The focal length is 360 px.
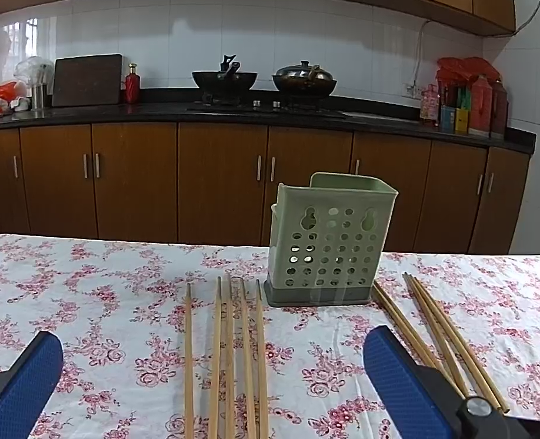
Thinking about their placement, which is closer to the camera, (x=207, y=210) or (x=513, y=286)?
(x=513, y=286)

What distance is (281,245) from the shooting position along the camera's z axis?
385mm

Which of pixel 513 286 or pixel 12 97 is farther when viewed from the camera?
pixel 12 97

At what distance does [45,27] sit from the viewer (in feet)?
5.45

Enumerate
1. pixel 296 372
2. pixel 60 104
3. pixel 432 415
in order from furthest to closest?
pixel 60 104, pixel 296 372, pixel 432 415

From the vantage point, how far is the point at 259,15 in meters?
1.83

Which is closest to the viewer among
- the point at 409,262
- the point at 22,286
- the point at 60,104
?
the point at 22,286

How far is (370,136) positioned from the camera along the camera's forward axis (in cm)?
155.8

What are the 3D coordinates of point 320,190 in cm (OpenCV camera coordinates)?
(5.2, -2.9, 36.4)

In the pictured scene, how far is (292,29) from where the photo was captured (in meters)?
1.88

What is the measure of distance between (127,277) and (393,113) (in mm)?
2048

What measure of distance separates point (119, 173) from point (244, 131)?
1.875 feet

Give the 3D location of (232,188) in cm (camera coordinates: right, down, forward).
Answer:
(-16.3, -13.6, 156.0)

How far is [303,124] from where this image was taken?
4.940 feet

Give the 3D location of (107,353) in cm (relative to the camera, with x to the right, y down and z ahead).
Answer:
(-14.7, 12.6, 29.5)

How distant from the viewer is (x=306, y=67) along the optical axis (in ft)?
5.36

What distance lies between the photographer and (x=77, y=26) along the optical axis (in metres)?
1.70

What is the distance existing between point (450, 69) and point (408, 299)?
2.03 m

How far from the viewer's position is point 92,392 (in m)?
0.25

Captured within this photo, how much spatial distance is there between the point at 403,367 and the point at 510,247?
2.30 meters

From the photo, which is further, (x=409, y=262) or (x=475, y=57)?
(x=475, y=57)

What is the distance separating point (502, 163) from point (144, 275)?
1940 millimetres

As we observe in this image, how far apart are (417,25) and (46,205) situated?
2.37m
